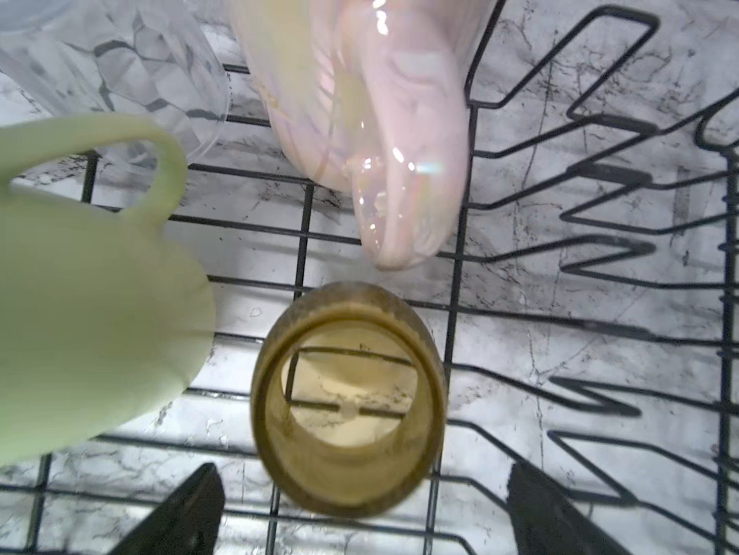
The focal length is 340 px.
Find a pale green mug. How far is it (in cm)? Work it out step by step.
Location: (56, 310)
Edges: (10, 127), (62, 447)
Size in pixels = √((62 - 10)² + (447 - 127)²) = 324 px
True size ≈ 8.3 cm
Distance = focal length × true size / size in pixels = 340 × 8.3 / 324 = 8.7 cm
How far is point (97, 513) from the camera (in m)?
0.178
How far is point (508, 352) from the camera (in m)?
0.193
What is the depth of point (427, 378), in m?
0.083
